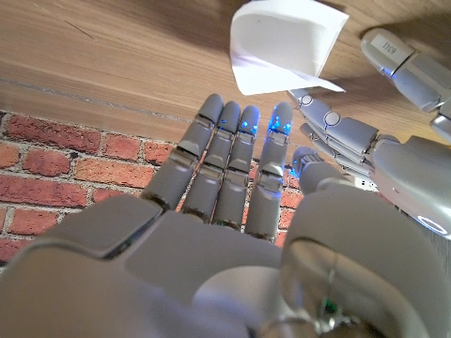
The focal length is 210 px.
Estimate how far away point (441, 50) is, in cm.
14.2
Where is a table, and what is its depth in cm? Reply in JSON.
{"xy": [82, 47], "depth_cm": 19.3}
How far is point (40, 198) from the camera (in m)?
0.51
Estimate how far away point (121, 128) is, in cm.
51.4
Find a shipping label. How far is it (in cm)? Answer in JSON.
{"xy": [285, 40], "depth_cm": 15.1}
